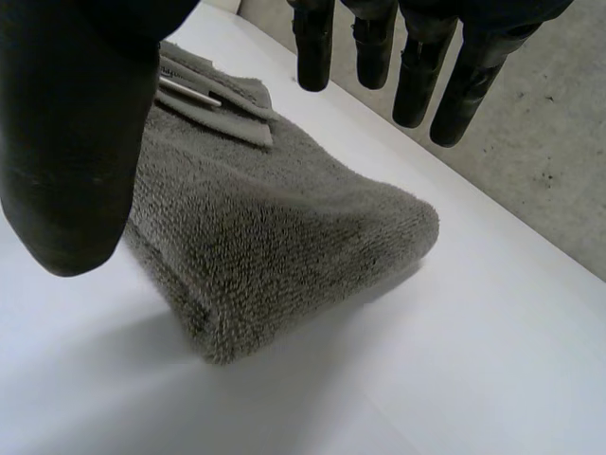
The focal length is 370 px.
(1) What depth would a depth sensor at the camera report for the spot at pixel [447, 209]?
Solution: 19.6 inches
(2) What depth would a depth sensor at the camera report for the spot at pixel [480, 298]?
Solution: 14.4 inches
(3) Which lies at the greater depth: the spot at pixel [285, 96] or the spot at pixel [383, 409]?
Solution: the spot at pixel [285, 96]
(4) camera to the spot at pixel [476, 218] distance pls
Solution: 20.5 inches
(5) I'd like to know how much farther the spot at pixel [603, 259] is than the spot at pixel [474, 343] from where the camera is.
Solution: 9.1 inches
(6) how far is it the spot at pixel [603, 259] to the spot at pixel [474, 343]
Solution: 15.1 inches
